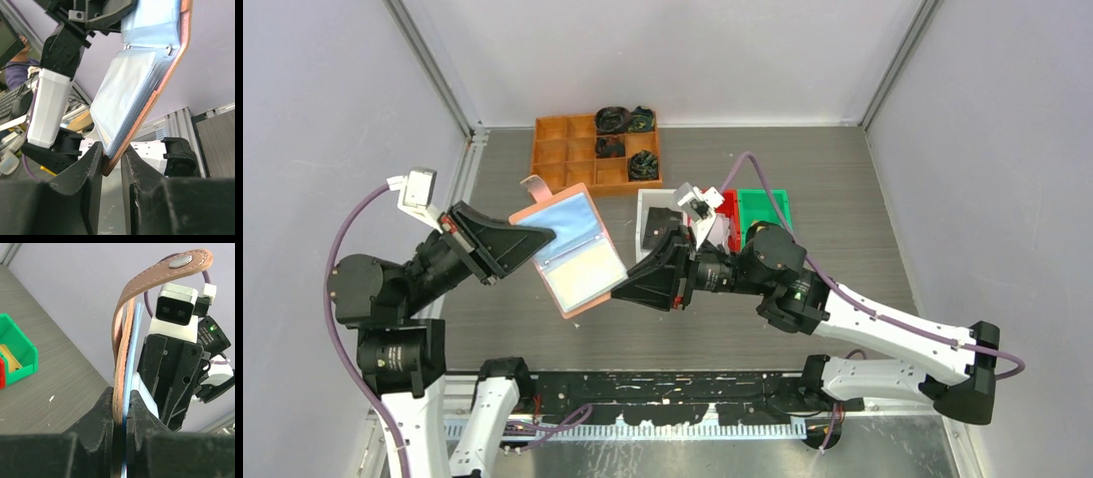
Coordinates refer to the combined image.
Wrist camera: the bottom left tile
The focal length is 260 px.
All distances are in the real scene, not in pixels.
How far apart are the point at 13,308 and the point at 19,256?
269mm

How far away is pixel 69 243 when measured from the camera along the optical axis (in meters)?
0.925

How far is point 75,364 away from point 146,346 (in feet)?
2.230

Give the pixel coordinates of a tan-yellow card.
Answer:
[10,358]

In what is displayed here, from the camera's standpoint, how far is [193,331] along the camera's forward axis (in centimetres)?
28.8

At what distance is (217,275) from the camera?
0.777 metres

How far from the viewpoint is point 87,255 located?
913mm

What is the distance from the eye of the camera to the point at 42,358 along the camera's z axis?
83.4 centimetres

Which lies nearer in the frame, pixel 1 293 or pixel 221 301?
pixel 221 301

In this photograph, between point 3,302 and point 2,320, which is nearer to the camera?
point 2,320

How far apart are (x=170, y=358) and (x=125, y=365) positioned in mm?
166

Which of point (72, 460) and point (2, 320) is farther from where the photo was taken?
point (2, 320)

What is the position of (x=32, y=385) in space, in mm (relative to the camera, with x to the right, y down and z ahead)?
(-243, 72, 732)

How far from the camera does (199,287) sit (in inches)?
31.56

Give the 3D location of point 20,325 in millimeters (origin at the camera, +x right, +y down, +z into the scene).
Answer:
(-323, -119, 860)

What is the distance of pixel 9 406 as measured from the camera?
0.640 meters

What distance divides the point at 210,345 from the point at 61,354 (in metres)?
0.643

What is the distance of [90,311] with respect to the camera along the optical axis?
3.176ft
